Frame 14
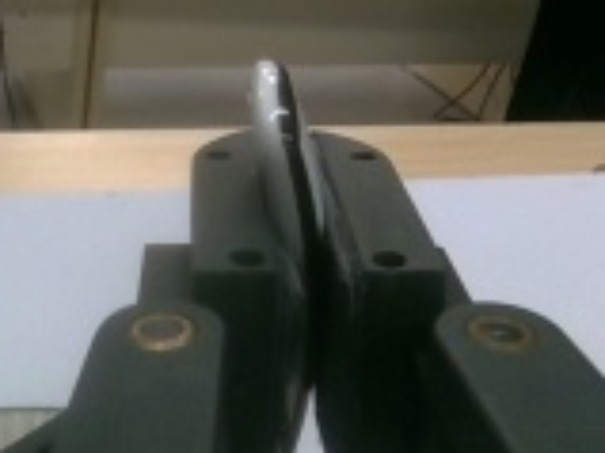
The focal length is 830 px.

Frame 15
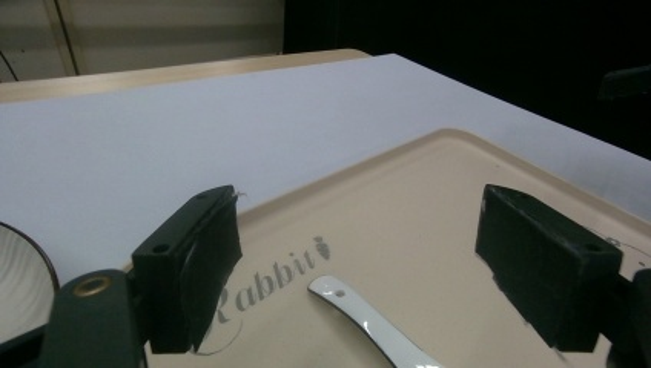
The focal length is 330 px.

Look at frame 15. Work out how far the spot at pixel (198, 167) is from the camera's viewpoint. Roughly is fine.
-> 1 foot
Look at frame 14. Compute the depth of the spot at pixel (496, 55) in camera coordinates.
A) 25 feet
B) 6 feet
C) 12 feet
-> B
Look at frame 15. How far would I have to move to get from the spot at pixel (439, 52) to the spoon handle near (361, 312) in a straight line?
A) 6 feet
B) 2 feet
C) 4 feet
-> C
